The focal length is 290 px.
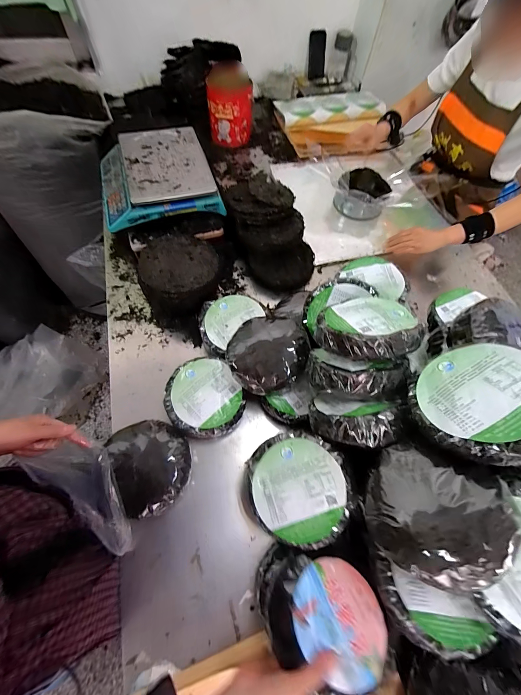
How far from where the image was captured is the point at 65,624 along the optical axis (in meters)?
0.368

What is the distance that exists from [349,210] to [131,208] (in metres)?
0.704

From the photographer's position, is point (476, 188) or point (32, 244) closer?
point (476, 188)

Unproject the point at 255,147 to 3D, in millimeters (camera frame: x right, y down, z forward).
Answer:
(-23, -841, 1210)

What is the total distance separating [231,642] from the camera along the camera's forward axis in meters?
0.502

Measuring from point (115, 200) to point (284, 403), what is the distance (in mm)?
741

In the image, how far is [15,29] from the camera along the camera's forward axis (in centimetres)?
116.9

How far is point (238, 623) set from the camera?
0.512 metres

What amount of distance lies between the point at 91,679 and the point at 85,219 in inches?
65.43

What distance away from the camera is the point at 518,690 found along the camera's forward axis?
396 millimetres

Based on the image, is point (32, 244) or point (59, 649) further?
point (32, 244)

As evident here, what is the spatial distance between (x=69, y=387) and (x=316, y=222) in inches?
50.54

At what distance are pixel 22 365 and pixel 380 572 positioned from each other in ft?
4.820

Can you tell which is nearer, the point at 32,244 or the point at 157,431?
the point at 157,431

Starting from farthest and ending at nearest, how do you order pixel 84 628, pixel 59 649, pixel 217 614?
pixel 217 614, pixel 84 628, pixel 59 649

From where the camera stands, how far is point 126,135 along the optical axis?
35.89 inches

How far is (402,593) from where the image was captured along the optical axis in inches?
16.28

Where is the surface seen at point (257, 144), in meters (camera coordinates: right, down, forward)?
(-0.015, -0.859, 1.216)

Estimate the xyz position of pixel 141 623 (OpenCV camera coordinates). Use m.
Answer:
(-0.210, 0.482, 0.508)

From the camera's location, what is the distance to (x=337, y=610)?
40.8 centimetres

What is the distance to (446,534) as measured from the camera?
0.355 m

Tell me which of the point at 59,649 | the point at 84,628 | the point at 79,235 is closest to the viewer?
the point at 59,649

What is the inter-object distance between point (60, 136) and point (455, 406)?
1413 mm
